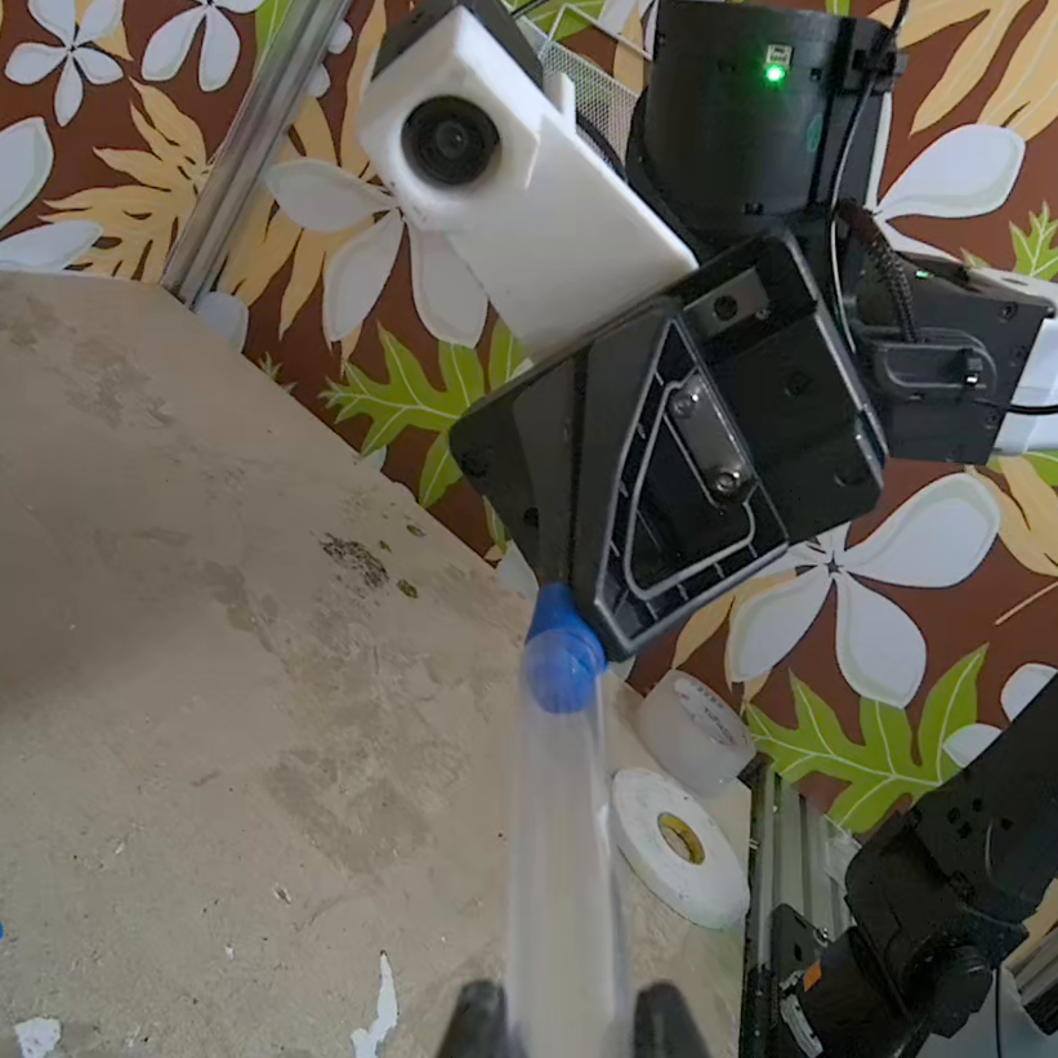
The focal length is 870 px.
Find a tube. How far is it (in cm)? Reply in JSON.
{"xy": [568, 1003], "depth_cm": 8.8}
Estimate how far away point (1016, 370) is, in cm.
30.5
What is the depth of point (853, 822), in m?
0.83
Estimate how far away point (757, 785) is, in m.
0.80
